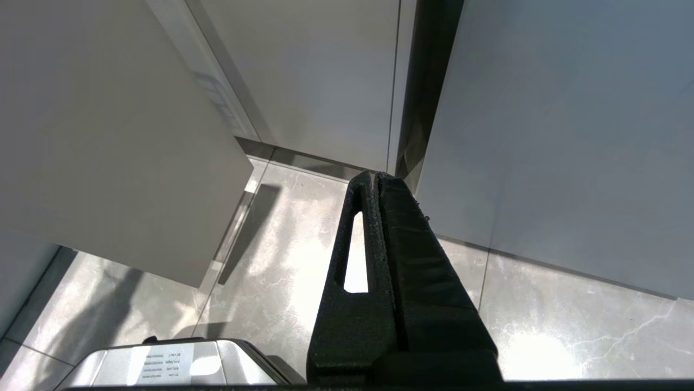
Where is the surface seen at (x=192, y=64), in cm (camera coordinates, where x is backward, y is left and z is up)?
(-64.4, 29.4, 23.8)

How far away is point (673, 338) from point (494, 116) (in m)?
0.747

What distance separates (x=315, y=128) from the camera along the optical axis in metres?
0.718

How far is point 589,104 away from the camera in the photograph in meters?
0.349

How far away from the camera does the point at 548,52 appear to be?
1.032 feet

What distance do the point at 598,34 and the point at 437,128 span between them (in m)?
0.208

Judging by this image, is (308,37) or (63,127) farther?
(308,37)

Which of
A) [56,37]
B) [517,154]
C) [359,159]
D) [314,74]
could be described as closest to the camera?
[56,37]

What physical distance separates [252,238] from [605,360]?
0.835m

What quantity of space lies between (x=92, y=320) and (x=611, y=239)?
108.0 centimetres

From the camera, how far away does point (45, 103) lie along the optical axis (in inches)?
13.84

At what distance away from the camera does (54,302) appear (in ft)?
2.672

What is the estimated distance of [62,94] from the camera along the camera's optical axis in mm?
364

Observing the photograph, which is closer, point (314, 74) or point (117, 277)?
point (314, 74)

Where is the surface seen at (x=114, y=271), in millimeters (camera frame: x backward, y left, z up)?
(-836, 574, -189)

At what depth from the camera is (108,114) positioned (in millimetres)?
422

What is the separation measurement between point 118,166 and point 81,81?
4.57 inches

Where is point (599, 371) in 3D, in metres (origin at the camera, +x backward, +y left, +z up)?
(-0.738, -0.526, -0.379)

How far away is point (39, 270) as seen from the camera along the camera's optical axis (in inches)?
30.74

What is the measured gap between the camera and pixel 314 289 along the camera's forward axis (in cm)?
81.0

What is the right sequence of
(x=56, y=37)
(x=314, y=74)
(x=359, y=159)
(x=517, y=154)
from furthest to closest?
1. (x=359, y=159)
2. (x=314, y=74)
3. (x=517, y=154)
4. (x=56, y=37)

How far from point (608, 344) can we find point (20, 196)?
1.039m

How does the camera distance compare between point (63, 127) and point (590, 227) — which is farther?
point (590, 227)
